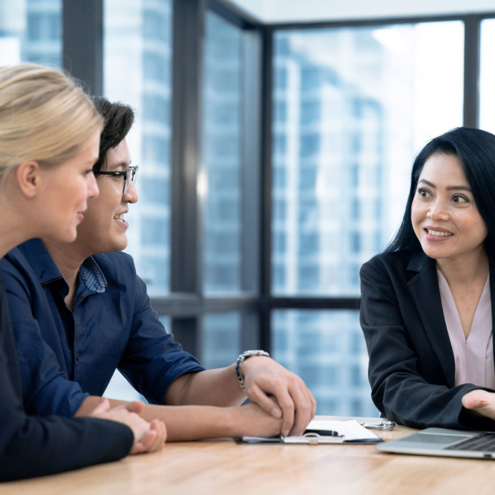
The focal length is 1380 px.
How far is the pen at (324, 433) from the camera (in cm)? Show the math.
Opposite edges: (303, 433), (338, 433)
Real size across the line of sight ≈ 4.6 cm
Size in the image = 338 - 303 = 35 px
Depth = focal length · real size / size in the image = 1380 · 4.6 / 35 = 181.4 cm
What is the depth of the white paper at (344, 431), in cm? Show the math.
Opposite edges: (307, 428), (380, 440)
Real size across the line of sight ≈ 10.0 cm
Size in the image = √((380 - 307)² + (440 - 428)²) = 74 px
Depth = focal length · real size / size in the image = 1380 · 10.0 / 74 = 186.5 cm
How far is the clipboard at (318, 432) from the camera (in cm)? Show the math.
Opposite edges: (237, 440), (381, 440)
Real size across the line of sight ≈ 18.9 cm
Size in the image = 381 - 237 = 144 px
Depth = focal length · real size / size in the image = 1380 · 18.9 / 144 = 181.1 cm
